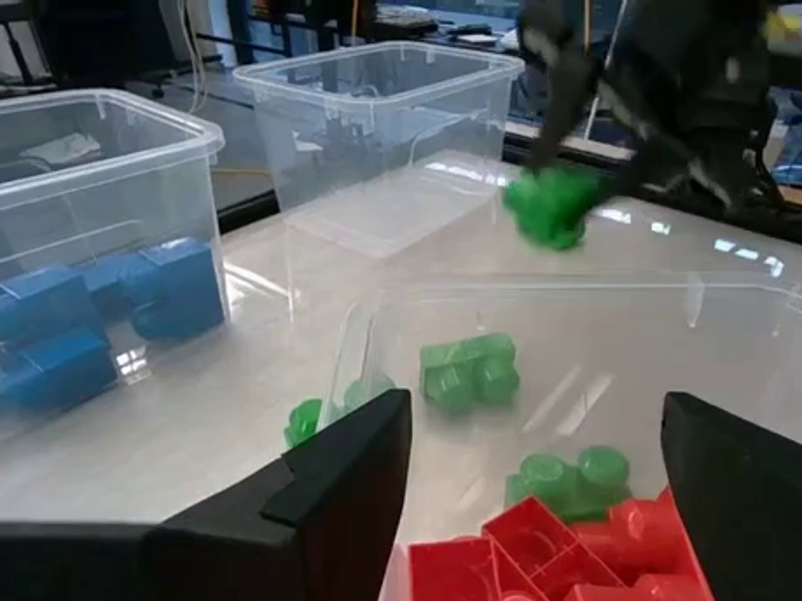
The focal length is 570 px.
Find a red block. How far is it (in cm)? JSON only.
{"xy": [453, 575], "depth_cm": 22.6}
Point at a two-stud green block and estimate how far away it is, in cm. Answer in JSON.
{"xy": [580, 488], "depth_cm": 29.0}
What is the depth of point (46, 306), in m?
0.338
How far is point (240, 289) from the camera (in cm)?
48.9
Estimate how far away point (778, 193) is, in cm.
64.9
